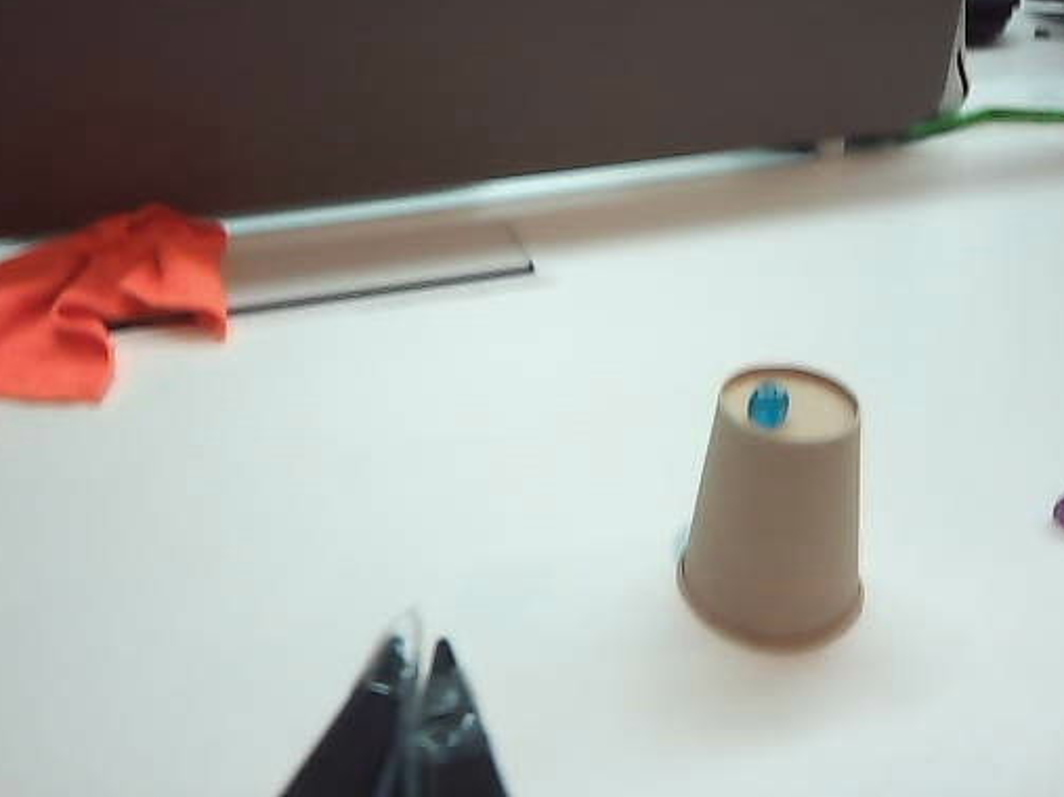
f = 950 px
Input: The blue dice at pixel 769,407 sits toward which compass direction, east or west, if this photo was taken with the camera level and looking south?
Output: west
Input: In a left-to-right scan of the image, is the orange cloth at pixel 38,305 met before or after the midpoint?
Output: before
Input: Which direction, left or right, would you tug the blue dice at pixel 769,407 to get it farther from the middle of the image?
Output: right
